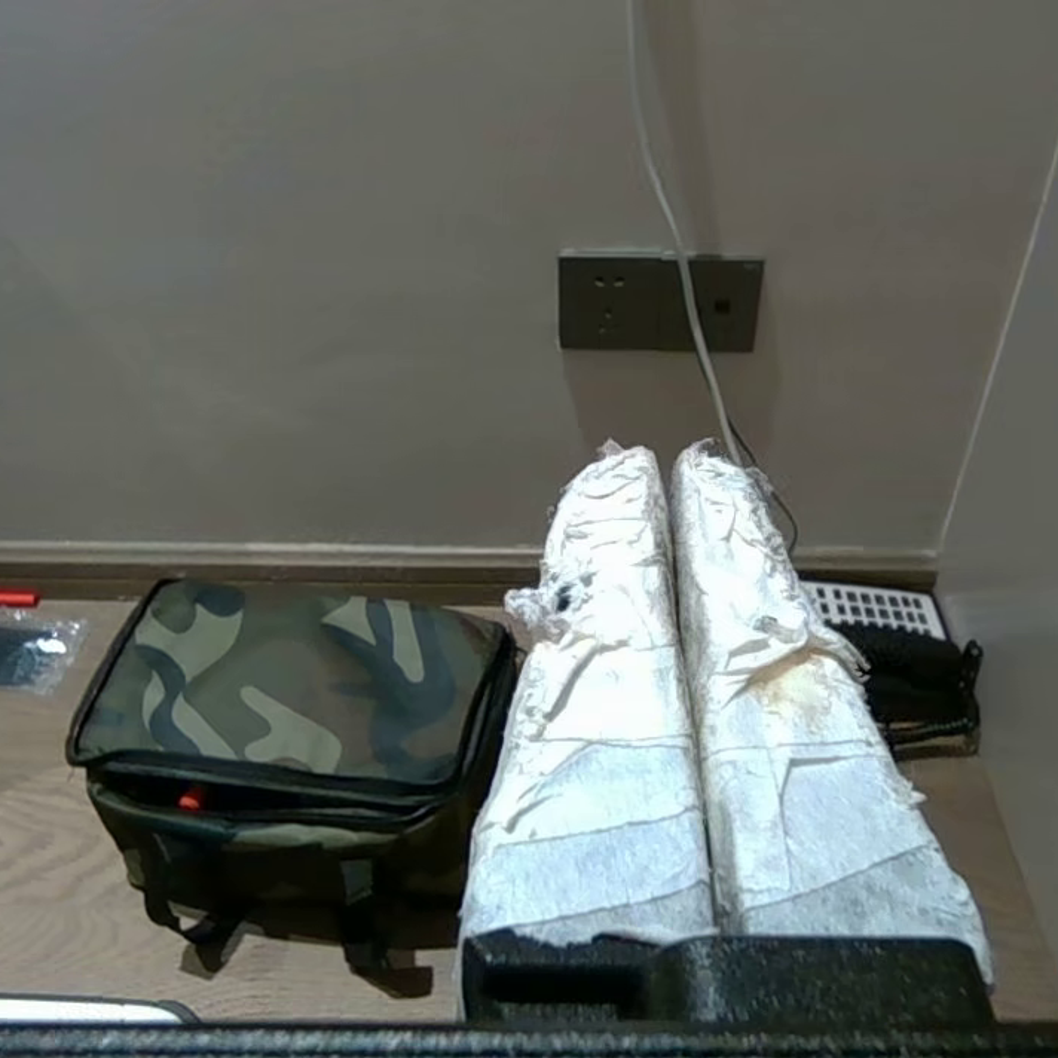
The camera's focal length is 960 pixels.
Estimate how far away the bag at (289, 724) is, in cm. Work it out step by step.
True size ≈ 25.1 cm
Endpoints: (268, 903), (306, 590)
Apparent size = sqrt((306 - 268)^2 + (903 - 590)^2) = 315 px
Depth = focal length * true size / apparent size = 960 * 25.1 / 315 = 76.5 cm
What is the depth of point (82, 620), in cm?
105.4
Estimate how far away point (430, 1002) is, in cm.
74.4
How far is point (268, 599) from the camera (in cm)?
81.4
